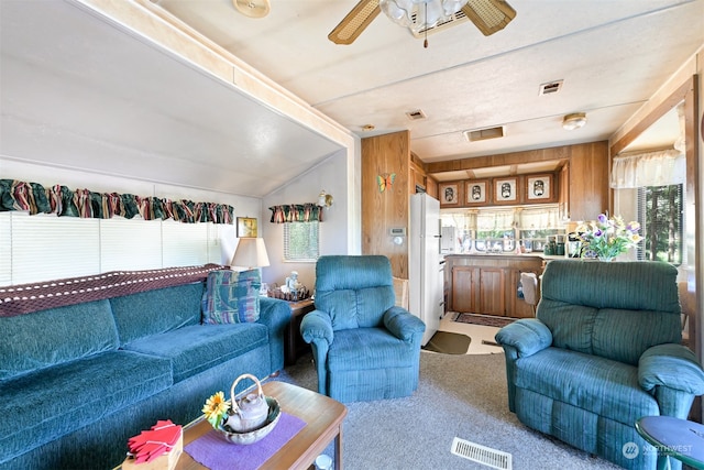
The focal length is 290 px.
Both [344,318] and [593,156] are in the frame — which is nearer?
[344,318]

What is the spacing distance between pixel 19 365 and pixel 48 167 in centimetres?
158

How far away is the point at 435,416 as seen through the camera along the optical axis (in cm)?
197

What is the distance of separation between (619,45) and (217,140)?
3.18 meters

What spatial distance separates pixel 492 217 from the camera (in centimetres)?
540

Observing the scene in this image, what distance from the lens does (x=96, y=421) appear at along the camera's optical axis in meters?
1.44

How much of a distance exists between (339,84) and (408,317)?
6.63 feet

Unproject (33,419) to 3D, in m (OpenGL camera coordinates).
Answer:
(-1.35, -0.78, -1.23)

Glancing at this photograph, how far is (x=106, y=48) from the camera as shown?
1629mm

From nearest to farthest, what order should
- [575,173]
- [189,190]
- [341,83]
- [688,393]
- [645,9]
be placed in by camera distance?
1. [688,393]
2. [645,9]
3. [341,83]
4. [189,190]
5. [575,173]

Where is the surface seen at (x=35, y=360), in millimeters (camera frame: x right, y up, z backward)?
(-1731, -686, -1591)

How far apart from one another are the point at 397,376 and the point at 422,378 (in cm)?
48

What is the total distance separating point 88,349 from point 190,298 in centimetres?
76

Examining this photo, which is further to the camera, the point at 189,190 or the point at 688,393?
the point at 189,190

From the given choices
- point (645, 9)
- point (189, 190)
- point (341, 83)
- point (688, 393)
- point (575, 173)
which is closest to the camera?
point (688, 393)

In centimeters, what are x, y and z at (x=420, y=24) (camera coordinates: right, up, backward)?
(32, 98, -136)

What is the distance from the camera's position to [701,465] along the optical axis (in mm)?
962

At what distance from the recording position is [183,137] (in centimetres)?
252

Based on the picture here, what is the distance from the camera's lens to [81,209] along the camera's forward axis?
2445mm

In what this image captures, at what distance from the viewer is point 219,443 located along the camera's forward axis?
116 centimetres

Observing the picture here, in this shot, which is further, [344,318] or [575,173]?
[575,173]

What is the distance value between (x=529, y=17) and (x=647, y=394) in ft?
6.98

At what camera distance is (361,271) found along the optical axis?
2.71m
